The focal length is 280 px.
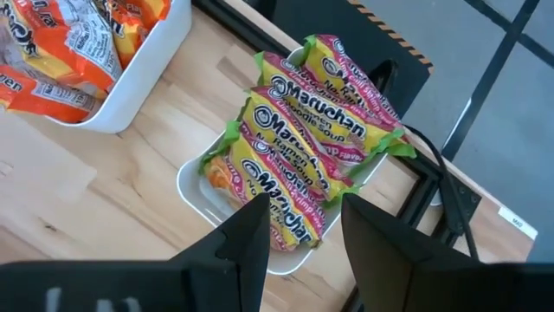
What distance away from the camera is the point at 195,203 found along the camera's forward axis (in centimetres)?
25.8

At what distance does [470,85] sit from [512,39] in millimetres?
378

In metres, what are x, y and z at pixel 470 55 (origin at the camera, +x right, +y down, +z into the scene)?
(0.945, -0.505, 1.376)

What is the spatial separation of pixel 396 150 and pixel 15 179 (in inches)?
15.44

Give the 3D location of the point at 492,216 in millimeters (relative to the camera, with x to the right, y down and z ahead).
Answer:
(287, 80, 374)

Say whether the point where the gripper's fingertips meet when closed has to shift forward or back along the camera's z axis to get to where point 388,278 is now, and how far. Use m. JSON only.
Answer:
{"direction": "back", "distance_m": 0.040}

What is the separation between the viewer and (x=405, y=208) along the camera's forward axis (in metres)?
0.349

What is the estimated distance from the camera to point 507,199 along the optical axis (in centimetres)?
130.5

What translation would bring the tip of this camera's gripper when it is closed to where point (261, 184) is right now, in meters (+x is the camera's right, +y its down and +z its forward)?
(-0.026, 0.004, 0.123)

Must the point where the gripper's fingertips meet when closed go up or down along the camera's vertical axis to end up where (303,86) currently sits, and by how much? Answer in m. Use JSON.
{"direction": "up", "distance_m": 0.082}

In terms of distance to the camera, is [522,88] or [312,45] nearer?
[312,45]

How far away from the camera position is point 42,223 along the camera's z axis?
0.293 metres

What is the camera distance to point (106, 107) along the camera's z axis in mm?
243

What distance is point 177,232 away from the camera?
315mm

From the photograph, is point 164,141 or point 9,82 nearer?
point 9,82

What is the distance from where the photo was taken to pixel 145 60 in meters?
0.269

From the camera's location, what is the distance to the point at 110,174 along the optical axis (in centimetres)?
31.0

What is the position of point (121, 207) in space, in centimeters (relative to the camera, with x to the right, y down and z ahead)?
(-17.7, 5.6, 30.8)

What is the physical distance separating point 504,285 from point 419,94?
144.4cm

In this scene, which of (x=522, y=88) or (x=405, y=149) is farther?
(x=522, y=88)

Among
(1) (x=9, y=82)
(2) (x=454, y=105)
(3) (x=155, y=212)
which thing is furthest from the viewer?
(2) (x=454, y=105)

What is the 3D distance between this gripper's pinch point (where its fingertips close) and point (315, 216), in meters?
0.130

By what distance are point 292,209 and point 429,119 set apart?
1.284 meters

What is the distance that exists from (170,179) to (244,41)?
19.5 centimetres

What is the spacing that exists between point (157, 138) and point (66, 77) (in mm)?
119

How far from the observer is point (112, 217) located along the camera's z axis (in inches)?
12.01

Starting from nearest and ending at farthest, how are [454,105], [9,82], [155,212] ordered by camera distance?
[9,82] < [155,212] < [454,105]
